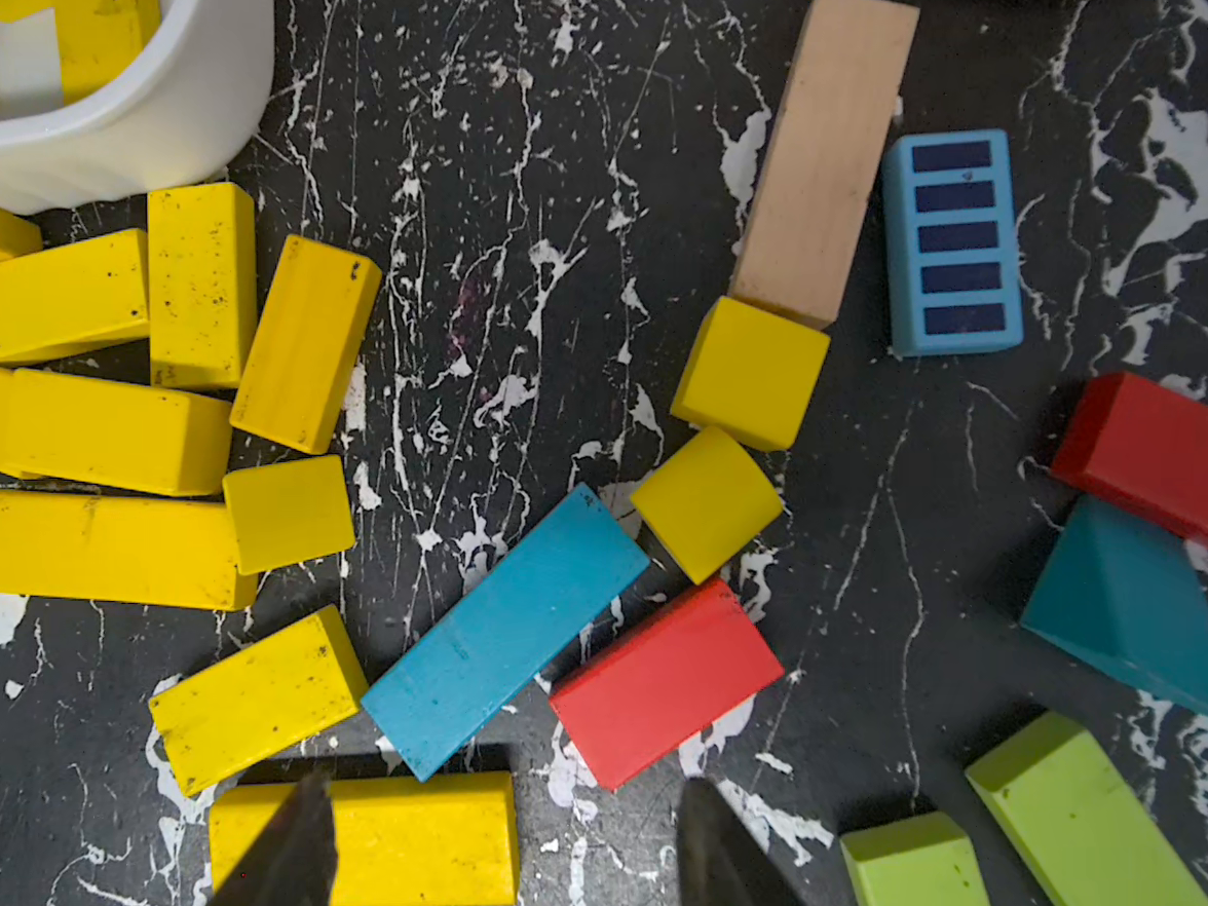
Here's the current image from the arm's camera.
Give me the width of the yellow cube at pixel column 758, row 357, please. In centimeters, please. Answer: roughly 3.3 cm
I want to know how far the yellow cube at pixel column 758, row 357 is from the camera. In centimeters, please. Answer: roughly 18.2 cm
